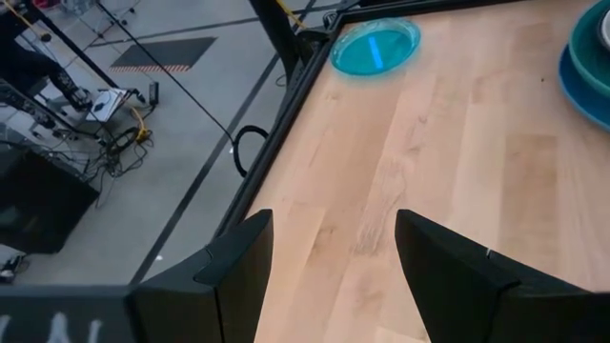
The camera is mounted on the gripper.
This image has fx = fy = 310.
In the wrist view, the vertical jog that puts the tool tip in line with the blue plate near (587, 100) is eighteen millimetres up.
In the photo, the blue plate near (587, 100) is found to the right of the gripper.
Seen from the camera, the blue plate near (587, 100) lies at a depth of three hundred thirty-two millimetres.
